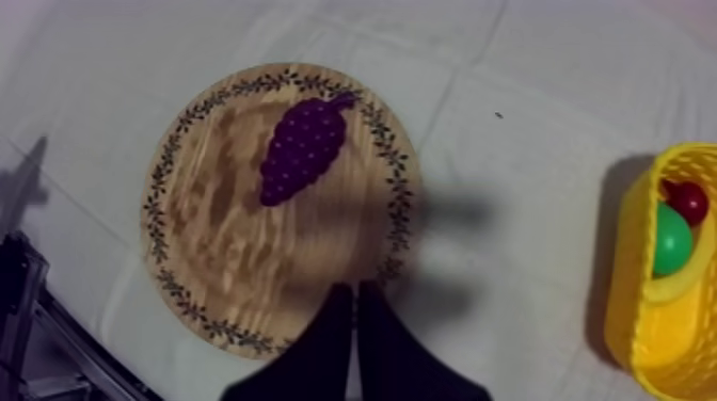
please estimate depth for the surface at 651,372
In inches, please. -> 12.7 in
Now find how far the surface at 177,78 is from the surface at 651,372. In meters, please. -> 0.630 m
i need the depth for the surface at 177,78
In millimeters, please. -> 457 mm
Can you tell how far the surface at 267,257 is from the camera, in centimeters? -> 39.9 cm
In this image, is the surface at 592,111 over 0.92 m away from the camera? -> No
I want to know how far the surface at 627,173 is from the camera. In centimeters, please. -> 37.6 cm
